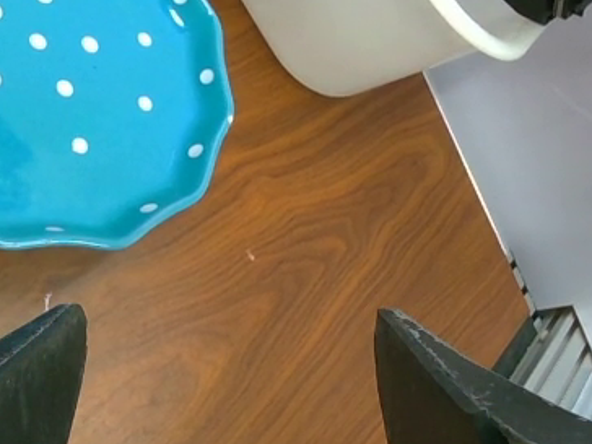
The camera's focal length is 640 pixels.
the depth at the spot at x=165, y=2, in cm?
33.2 centimeters.

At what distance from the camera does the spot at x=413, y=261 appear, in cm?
51.9 centimeters.

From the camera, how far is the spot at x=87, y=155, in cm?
28.1 centimeters.

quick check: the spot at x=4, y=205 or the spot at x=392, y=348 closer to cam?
The spot at x=392, y=348.

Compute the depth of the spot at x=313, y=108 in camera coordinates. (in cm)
47.5 centimeters.

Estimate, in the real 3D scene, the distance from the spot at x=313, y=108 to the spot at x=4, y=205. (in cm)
27.3 centimeters.

